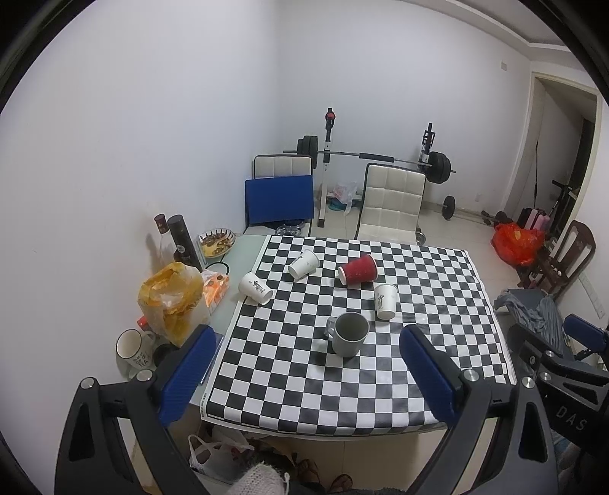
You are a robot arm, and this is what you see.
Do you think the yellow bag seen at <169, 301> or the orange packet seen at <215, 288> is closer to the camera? The closer one is the yellow bag.
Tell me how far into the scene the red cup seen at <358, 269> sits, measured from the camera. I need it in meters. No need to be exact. That's 0.72 meters.
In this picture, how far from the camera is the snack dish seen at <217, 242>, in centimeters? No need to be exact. It's 90 centimeters away.
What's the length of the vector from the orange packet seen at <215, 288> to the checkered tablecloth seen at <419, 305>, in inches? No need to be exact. Roughly 25 inches.
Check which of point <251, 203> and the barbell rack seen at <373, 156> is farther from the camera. The barbell rack seen at <373, 156>, I'd say.
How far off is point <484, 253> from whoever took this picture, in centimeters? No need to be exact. The depth is 201 centimeters.
